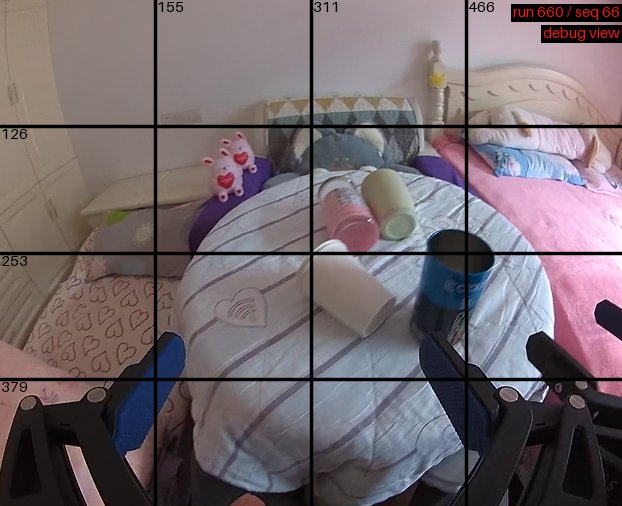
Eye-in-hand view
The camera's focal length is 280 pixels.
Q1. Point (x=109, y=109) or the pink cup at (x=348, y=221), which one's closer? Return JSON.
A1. {"result": "pink cup at (x=348, y=221)"}

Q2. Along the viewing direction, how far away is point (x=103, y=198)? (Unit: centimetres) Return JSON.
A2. {"result_cm": 134.8}

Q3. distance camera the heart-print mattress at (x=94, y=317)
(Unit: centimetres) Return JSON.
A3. {"result_cm": 86.3}

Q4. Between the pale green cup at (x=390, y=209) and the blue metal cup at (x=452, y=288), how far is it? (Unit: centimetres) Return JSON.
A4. {"result_cm": 19.9}

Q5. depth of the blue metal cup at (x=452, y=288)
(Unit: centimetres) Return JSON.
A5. {"result_cm": 21.6}

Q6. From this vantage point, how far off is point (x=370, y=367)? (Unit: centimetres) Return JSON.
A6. {"result_cm": 25.9}

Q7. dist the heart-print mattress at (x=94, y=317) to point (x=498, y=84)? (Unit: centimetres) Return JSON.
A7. {"result_cm": 214.6}

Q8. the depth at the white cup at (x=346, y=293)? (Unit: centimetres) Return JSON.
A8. {"result_cm": 27.9}

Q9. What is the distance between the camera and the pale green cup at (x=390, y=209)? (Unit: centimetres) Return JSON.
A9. {"result_cm": 39.3}

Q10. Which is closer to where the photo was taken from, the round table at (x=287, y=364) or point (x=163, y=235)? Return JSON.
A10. {"result": "round table at (x=287, y=364)"}

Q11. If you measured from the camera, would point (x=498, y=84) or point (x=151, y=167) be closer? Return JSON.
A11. {"result": "point (x=498, y=84)"}

